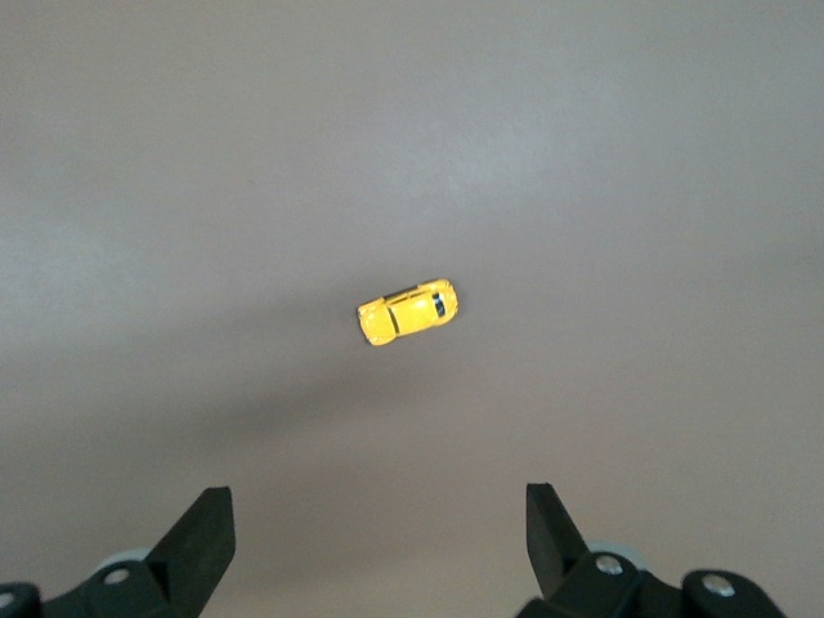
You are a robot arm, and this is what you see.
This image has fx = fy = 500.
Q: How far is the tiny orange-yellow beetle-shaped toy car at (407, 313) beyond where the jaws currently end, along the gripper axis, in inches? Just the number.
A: 14.5
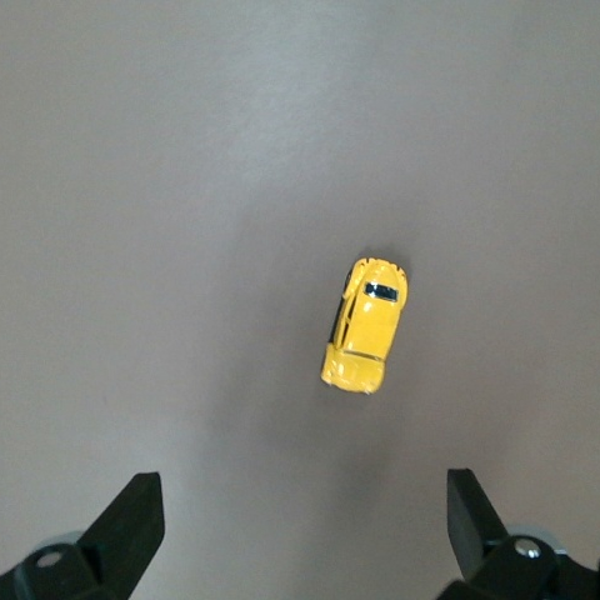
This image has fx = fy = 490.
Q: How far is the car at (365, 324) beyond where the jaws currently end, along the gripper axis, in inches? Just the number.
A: 8.1
